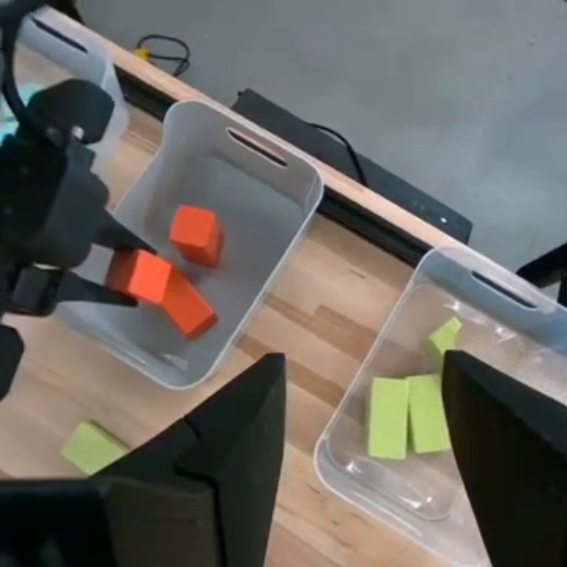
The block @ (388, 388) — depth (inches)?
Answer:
about 16.1in
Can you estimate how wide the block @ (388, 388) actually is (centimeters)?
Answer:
about 3.1cm
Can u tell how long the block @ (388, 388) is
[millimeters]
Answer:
about 60mm
